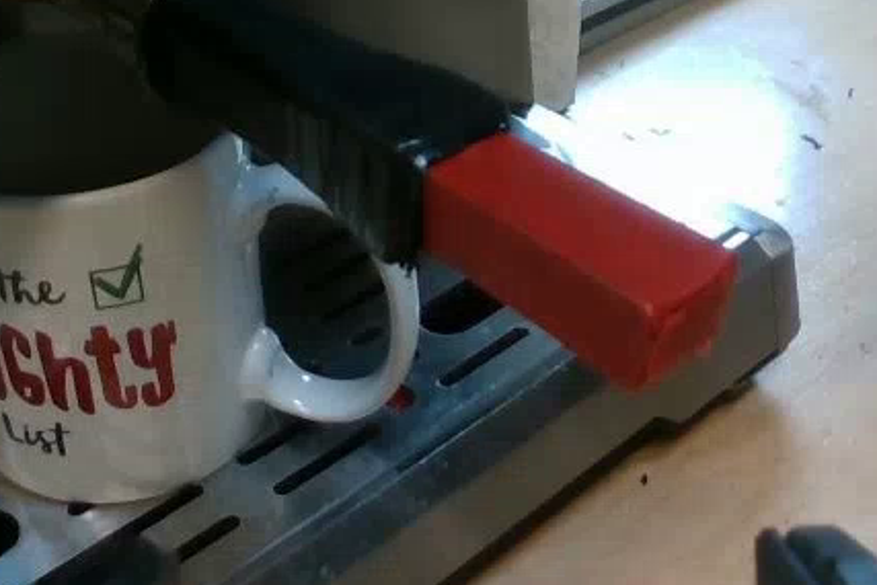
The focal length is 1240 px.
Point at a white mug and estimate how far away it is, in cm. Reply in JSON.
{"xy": [85, 237], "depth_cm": 26.8}
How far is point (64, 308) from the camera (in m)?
0.280
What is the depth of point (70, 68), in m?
0.306
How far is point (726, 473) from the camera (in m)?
0.412
